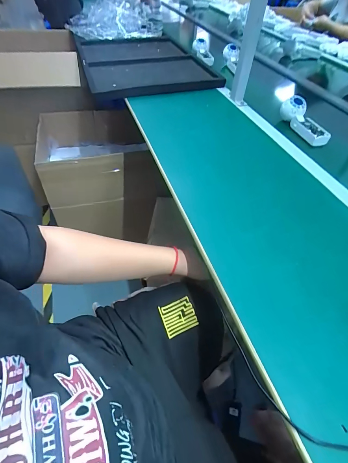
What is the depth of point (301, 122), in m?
0.633
